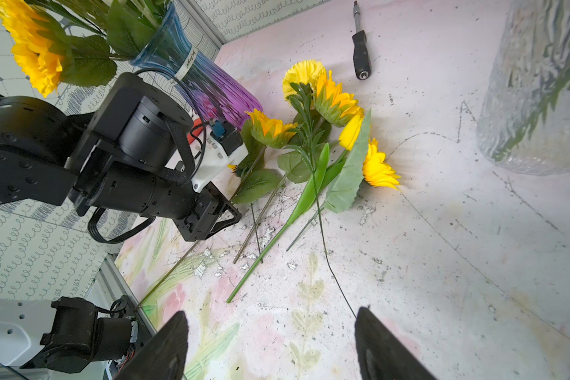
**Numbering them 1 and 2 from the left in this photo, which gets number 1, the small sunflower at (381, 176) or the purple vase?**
the purple vase

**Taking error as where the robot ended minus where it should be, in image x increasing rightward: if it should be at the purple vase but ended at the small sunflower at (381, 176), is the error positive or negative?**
positive

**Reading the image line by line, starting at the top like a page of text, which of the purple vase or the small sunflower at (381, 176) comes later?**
the small sunflower

